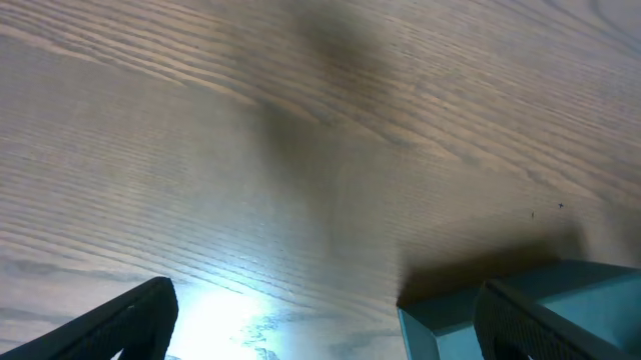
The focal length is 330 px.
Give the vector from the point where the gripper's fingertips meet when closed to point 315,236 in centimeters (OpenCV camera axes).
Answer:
(-0.6, 2.2, 22.9)

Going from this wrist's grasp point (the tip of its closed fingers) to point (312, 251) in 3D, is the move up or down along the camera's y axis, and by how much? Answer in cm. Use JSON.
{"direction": "down", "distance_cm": 3.6}

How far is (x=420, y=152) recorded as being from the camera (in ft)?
1.148

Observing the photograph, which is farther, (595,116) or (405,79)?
(595,116)

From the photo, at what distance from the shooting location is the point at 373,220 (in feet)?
1.099

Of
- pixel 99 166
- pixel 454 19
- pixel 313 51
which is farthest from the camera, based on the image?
pixel 454 19

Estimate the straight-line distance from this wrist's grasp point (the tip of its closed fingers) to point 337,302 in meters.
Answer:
0.242

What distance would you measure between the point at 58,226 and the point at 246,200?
0.555 feet

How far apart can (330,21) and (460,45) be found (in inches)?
5.99

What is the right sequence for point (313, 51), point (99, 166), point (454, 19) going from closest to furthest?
point (99, 166), point (313, 51), point (454, 19)

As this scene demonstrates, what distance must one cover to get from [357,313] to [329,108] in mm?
210

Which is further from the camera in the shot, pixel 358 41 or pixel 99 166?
pixel 358 41

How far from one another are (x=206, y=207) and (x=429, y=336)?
0.225 metres

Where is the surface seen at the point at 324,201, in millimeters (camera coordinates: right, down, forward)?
(1, 21, 329)

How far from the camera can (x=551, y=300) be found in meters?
0.266

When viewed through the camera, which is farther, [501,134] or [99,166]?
[501,134]

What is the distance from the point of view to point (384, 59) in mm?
355

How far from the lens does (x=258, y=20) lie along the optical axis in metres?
0.340

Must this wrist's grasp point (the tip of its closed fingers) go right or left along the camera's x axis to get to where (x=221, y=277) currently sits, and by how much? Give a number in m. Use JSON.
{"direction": "left", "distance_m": 0.095}

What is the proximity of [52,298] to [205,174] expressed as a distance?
0.559 ft

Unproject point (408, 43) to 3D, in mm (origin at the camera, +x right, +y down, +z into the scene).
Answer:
(95, -154, 362)

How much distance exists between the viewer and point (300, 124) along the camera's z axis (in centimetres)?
33.4

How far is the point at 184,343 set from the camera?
297mm

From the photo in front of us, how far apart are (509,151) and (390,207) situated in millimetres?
156

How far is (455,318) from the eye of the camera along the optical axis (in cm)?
26.4

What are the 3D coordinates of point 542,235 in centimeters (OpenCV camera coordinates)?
(24.6, 6.1, 36.1)

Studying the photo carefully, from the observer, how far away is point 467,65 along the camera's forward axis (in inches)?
14.55
